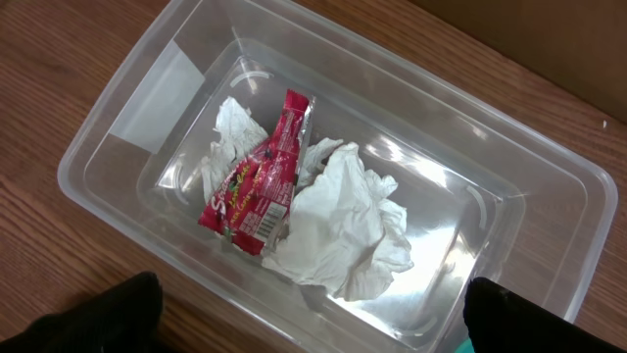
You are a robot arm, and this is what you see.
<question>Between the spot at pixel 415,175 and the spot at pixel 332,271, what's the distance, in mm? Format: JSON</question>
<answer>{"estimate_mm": 119}</answer>
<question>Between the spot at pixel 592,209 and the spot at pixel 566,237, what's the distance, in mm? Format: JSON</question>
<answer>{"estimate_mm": 24}</answer>
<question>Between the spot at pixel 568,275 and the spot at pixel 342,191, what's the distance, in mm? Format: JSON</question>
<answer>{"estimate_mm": 157}</answer>
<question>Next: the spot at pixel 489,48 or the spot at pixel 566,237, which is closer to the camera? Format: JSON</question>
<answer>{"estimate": "spot at pixel 566,237"}</answer>
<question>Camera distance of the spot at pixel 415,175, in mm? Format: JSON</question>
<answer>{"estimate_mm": 302}</answer>
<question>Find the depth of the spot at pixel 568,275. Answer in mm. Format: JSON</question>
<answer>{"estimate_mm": 194}</answer>
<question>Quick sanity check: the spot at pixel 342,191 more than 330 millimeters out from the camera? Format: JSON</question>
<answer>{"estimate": false}</answer>
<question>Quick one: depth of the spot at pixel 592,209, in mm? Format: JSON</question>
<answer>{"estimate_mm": 198}</answer>
